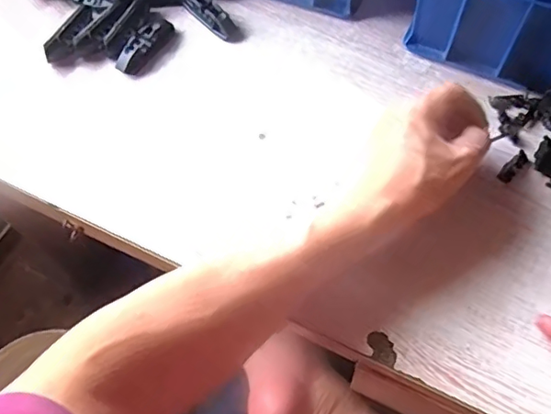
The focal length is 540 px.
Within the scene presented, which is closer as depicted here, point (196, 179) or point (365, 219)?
point (365, 219)

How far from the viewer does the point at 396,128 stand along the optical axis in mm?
409

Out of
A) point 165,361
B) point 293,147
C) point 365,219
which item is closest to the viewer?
point 165,361

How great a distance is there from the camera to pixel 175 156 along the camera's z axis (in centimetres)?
50.5

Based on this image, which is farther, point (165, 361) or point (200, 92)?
point (200, 92)

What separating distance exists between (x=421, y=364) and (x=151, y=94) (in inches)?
13.54

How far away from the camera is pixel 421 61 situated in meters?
0.523

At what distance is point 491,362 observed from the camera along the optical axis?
0.402m

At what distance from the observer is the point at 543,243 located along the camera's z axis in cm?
43.4

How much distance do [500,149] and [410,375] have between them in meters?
0.211

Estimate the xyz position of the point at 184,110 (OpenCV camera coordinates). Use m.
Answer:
(-0.086, -0.091, 0.511)

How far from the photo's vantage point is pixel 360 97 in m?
0.506

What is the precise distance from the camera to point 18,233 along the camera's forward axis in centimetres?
125.4

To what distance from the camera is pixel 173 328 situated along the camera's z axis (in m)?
0.335

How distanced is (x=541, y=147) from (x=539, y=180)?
3.1cm

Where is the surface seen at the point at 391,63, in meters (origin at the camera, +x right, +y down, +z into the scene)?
(0.113, -0.140, 0.525)

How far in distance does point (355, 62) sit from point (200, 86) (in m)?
0.153

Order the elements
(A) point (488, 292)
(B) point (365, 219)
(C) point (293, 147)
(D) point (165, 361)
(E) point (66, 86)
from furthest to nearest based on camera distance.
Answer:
(E) point (66, 86) > (C) point (293, 147) > (A) point (488, 292) > (B) point (365, 219) > (D) point (165, 361)

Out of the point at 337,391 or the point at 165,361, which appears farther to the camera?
the point at 337,391

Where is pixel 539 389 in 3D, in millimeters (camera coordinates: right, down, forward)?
(188, 130, 390)

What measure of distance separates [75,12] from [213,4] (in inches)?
5.50

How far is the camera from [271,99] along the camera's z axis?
50.7 centimetres

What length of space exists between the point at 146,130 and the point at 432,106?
26.7 centimetres
